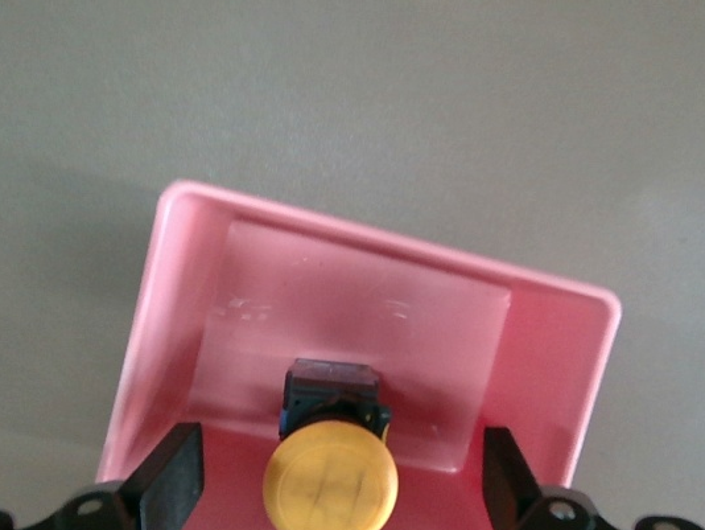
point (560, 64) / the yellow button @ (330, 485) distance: 19.4 centimetres
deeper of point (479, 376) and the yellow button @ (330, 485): point (479, 376)
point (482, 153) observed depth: 22.0 centimetres
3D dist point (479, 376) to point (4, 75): 23.2 centimetres
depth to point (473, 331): 22.7 centimetres
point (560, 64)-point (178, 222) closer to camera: point (178, 222)
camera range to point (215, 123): 21.2 centimetres
